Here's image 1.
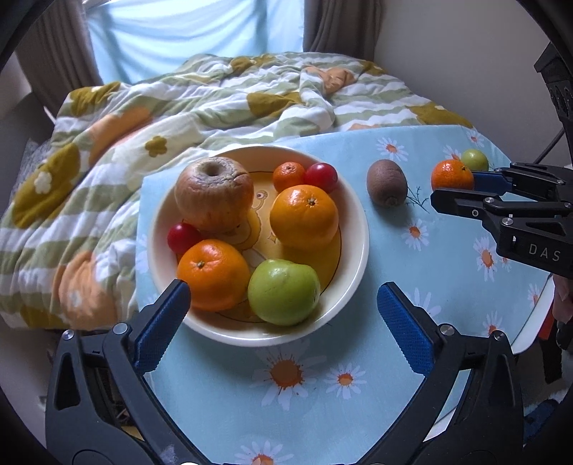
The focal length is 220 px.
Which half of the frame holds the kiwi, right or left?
right
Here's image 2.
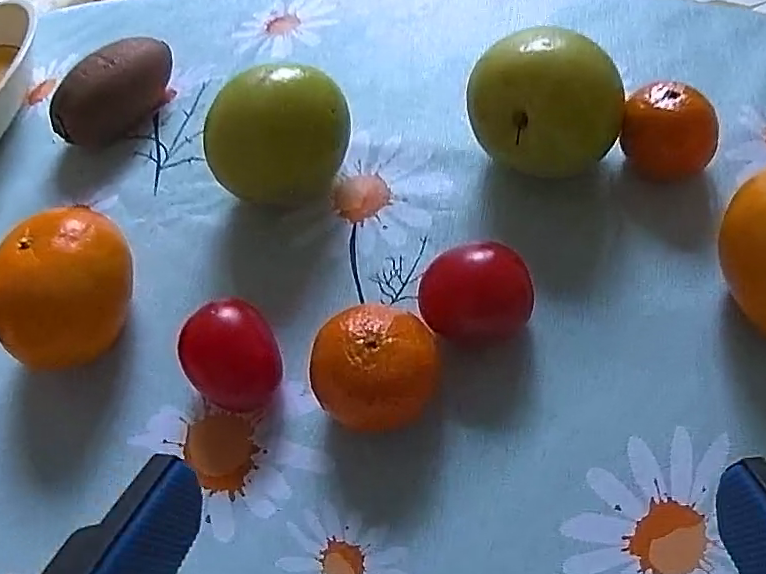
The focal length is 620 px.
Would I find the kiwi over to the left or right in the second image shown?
left
